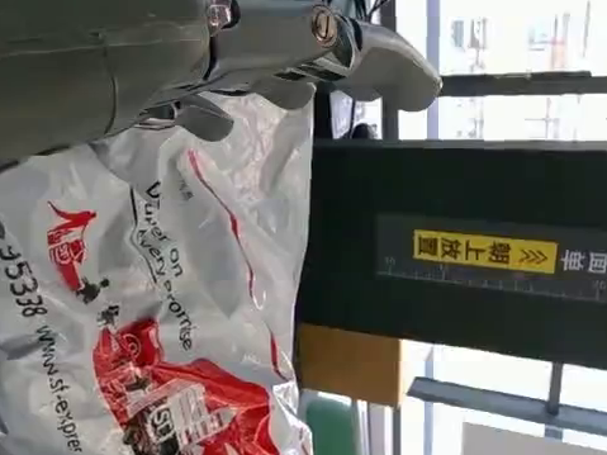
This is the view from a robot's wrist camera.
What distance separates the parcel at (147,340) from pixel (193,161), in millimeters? 66 millimeters
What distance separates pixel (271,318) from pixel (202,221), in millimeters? 54 millimeters
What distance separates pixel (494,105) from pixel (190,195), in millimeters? 2340 millimeters
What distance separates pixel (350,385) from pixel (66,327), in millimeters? 365 millimeters
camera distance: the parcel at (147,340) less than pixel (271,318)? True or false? True
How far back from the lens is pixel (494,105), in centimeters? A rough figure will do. 232 centimeters
